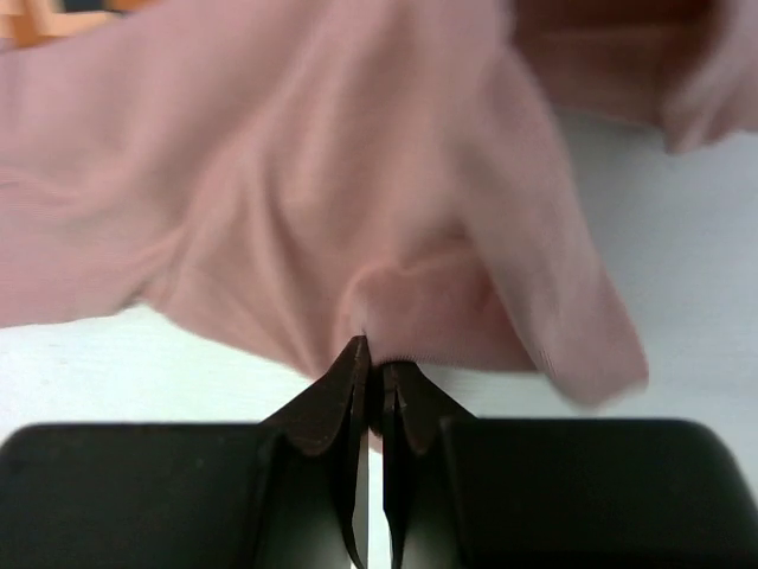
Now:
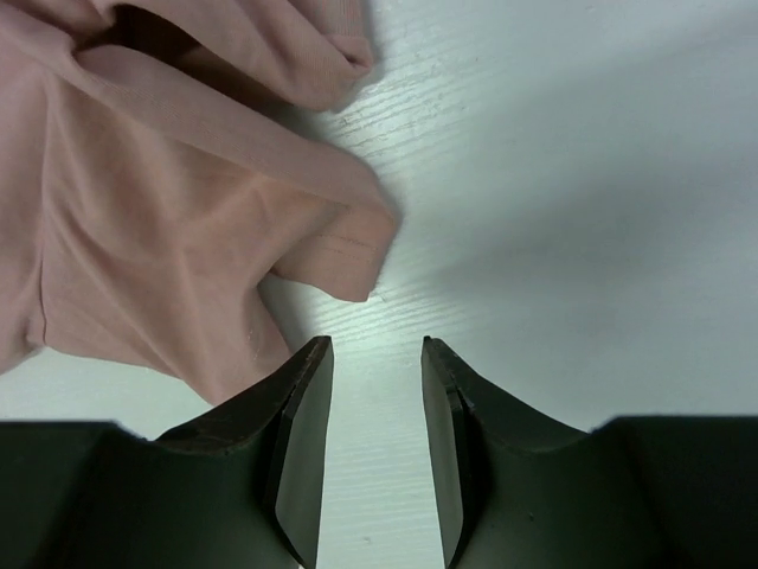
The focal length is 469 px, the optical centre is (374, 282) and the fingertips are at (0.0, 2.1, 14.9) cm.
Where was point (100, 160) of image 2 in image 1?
[353, 138]
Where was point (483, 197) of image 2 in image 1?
out of view
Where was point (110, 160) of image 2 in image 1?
[365, 141]
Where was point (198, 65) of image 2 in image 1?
[544, 46]
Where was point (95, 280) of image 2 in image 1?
[262, 262]
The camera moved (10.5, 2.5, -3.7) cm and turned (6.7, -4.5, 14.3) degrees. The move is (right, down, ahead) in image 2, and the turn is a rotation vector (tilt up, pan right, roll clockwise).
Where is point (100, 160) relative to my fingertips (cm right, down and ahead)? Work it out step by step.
In image 1: (353, 138)
Lens distortion: small
Without the rotation = (353, 138) rotated by (-6.7, 4.5, -14.3) degrees = (362, 201)
Parallax in x = 362 − 100 = 262 px
Pixels from centre = 362 − 374 = -12 px
Depth = (focal length × move right − pixels from centre × move ahead) ÷ parallax = (469 × 10.5 − (-12) × (-3.7)) ÷ 262 = (4924.5 − 44.4) ÷ 262 = 4880.1 ÷ 262 = 18.6 cm
Right of the camera ≈ -11.1 cm
Down from the camera ≈ -4.9 cm
Offset = (right, down, depth) − fingertips = (-11.1, -4.9, 18.6) − (0.0, 2.1, 14.9) = (-11.1, -7.0, 3.7) cm
Would the fingertips close on that exact spot? no
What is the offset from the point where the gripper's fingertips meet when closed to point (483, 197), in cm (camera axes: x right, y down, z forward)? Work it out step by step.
In image 1: out of view, so can't triangulate
Estimated depth ≈ 18.0 cm
Right of the camera = (x − centre x) × depth ÷ focal length = (483 − 374) × 18.0 ÷ 469 = 4.2 cm
Down from the camera = (y − centre y) × depth ÷ focal length = (197 − 282) × 18.0 ÷ 469 = -3.3 cm
Offset = (right, down, depth) − fingertips = (4.2, -3.3, 18.0) − (0.0, 2.1, 14.9) = (4.2, -5.4, 3.1) cm
Would the fingertips close on that exact spot? no
